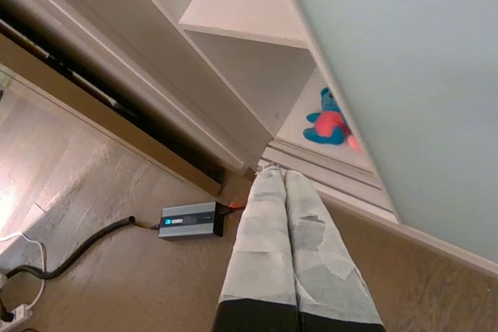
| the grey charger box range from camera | 1.165 m |
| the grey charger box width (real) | 0.111 m |
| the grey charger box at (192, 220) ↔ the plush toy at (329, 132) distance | 0.517 m |
